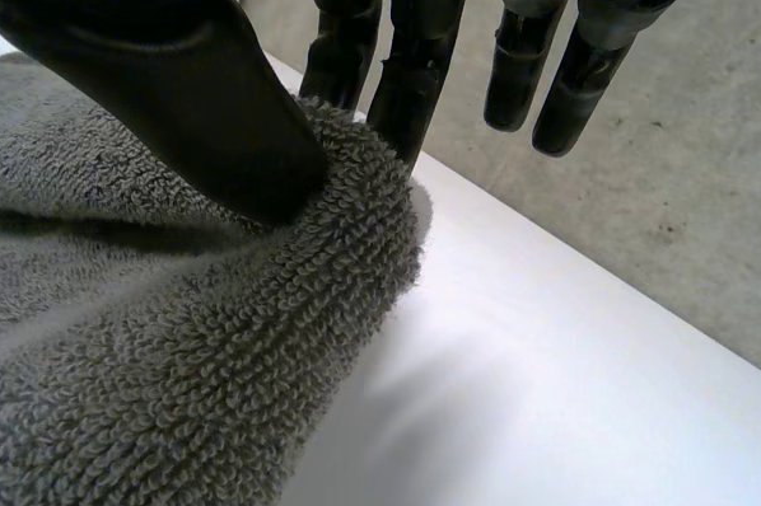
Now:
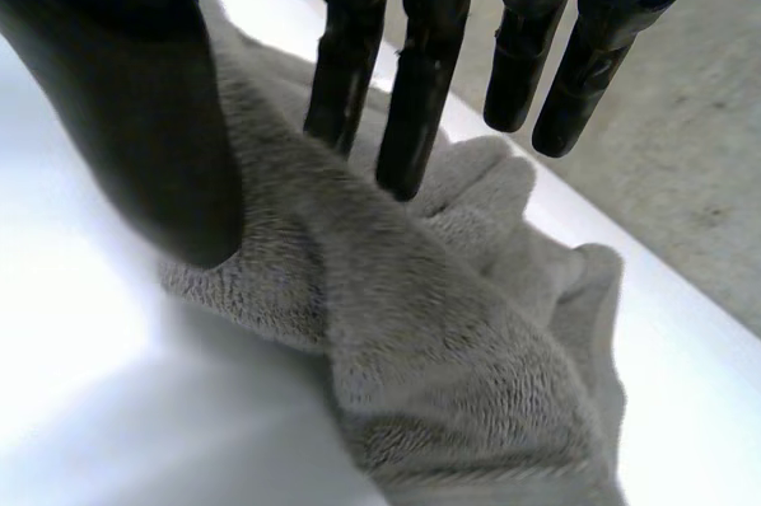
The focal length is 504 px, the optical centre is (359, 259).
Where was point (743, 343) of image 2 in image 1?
[717, 361]
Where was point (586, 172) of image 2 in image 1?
[538, 200]
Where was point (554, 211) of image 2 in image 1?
[509, 249]
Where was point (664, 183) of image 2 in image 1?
[616, 205]
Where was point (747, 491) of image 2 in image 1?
out of view
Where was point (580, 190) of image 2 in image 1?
[536, 219]
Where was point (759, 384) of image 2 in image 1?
[737, 406]
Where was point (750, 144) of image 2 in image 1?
[691, 159]
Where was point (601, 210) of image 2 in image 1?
[559, 237]
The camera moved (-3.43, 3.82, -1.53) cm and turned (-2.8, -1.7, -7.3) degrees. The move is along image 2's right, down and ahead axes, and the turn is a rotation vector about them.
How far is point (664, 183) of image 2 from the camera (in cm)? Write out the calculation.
Same point in image 1: (616, 205)
Lens distortion: small
Corrected for the turn = (616, 205) rotated by (2.8, 1.7, 7.3) degrees = (643, 214)
Shift in y = 214 - 183 = 31 px
Pixels from centre = 214 - 259 = -45 px
Depth = (focal length × move down - pixels from centre × move ahead) / shift = (504 × 3.82 - (-45) × (-1.53)) / 31 = (1925.28 - 68.85) / 31 = 1856.43 / 31 = 59.9 cm
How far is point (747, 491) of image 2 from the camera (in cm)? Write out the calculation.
Same point in image 1: out of view, so can't triangulate
Estimated depth ≈ 33.4 cm
